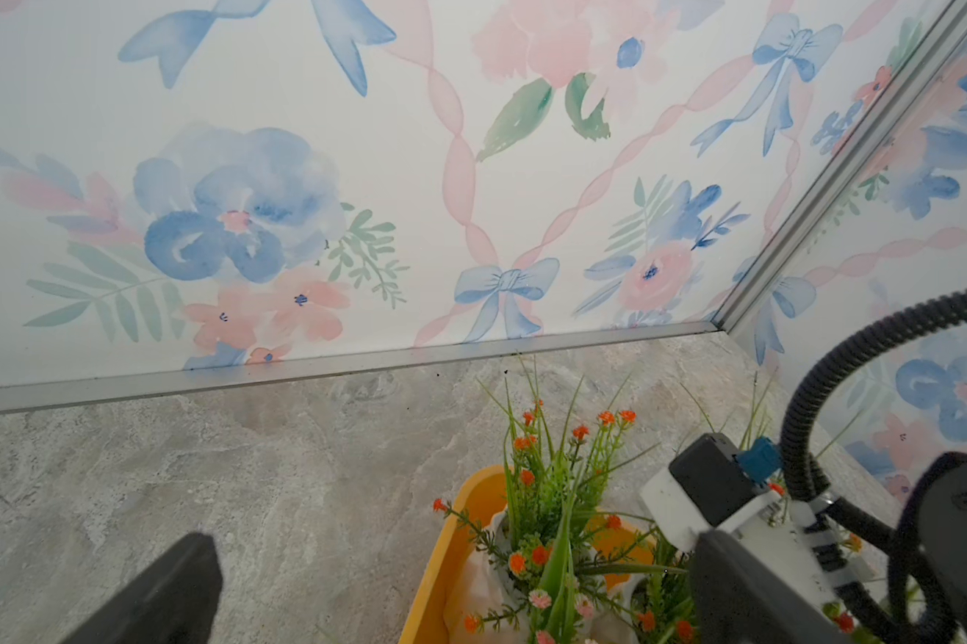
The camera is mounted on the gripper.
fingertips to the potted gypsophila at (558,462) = 221 mm
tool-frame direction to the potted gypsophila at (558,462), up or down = down
